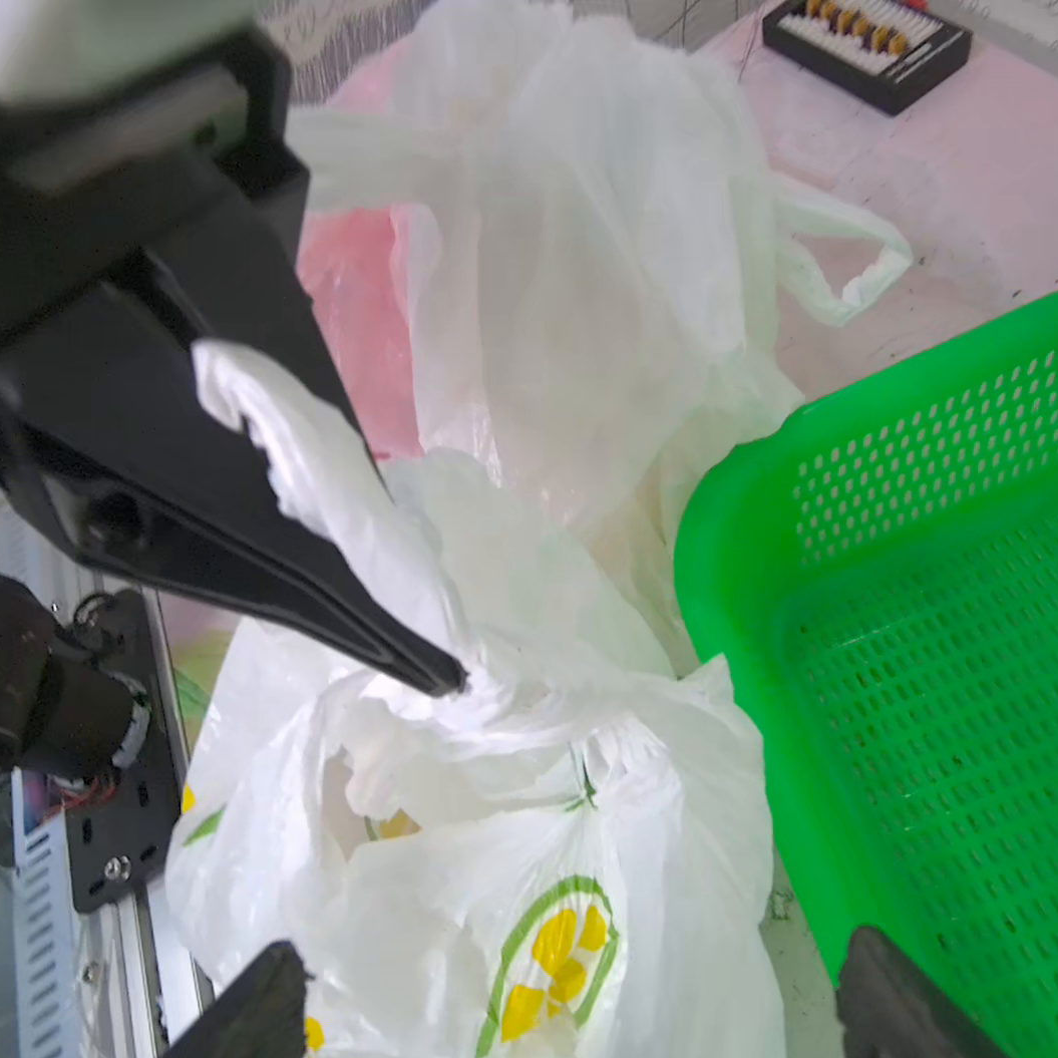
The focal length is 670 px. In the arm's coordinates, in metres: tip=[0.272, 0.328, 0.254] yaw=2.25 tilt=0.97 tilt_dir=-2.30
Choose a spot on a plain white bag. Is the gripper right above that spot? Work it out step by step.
Plain white bag: at (580, 263)
Going straight down, the gripper lands at: (613, 973)
Offset right in the image ≈ -0.006 m
Offset up in the image ≈ 0.189 m
Image right, in the arm's axes = (cos(yaw), sin(yaw)) = (cos(2.25), sin(2.25)) = (-0.628, 0.778)
Image up, in the arm's axes = (-sin(yaw), cos(yaw)) = (-0.778, -0.628)
Move = offset right × image right + offset up × image up = -0.006 × (-0.628, 0.778) + 0.189 × (-0.778, -0.628) = (-0.143, -0.123) m
Goal = tip + move = (0.272, 0.328) + (-0.143, -0.123) = (0.129, 0.205) m
Distance to move = √((-0.143)² + (-0.123)²) = 0.189 m
Lined up (within 0.02 m)? 0.189 ≥ 0.02, so no
